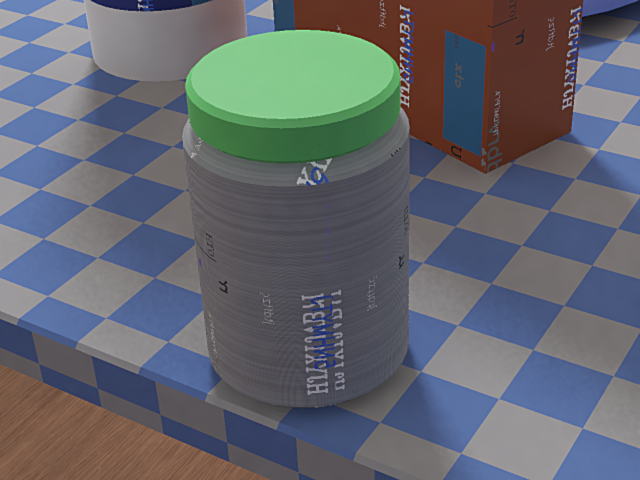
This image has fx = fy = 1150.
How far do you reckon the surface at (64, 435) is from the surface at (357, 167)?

54.1 in.

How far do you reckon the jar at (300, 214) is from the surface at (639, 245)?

7.3 in.

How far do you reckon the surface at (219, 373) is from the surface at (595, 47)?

13.0 in.

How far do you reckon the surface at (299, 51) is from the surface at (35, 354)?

6.6 in.

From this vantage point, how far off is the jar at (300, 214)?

13.6 in.

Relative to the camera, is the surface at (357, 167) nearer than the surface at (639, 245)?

Yes.

